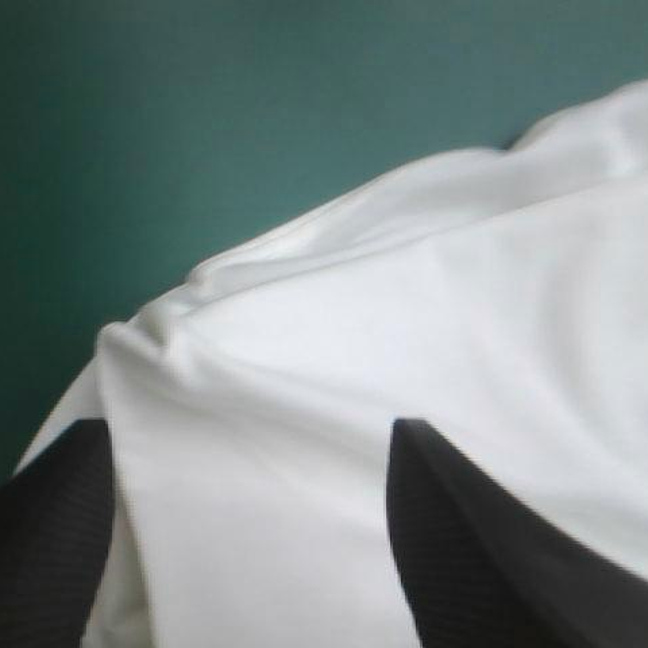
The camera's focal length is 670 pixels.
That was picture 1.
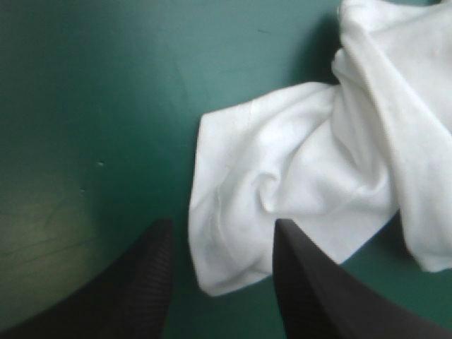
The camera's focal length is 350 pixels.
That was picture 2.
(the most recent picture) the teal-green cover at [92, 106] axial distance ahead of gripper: 3.0cm.
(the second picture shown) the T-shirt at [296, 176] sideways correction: Right: 2.6cm.
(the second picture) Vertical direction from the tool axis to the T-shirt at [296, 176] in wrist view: Up.
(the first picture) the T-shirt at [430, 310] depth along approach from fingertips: 11.5cm.
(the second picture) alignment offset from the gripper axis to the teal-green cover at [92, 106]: Left: 5.1cm; up: 4.1cm.
